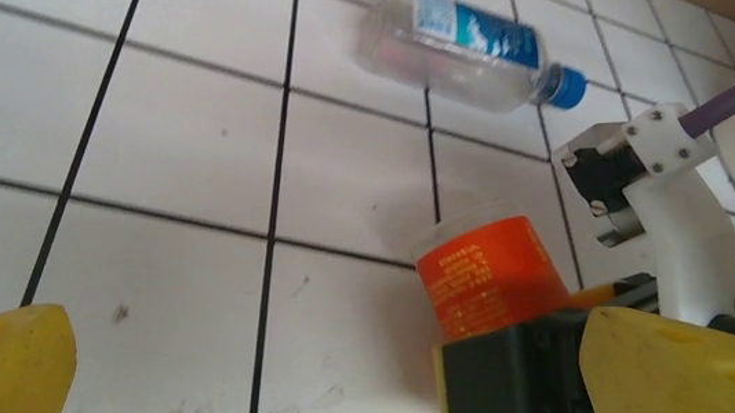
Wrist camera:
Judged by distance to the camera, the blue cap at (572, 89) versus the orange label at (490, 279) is farther.
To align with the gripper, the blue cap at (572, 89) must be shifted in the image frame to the left.
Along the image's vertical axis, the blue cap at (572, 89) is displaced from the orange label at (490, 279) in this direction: up.
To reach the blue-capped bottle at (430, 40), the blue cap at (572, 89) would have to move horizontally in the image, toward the left.
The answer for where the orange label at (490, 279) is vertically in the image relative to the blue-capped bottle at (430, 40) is down.
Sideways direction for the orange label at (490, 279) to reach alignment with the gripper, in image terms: left.
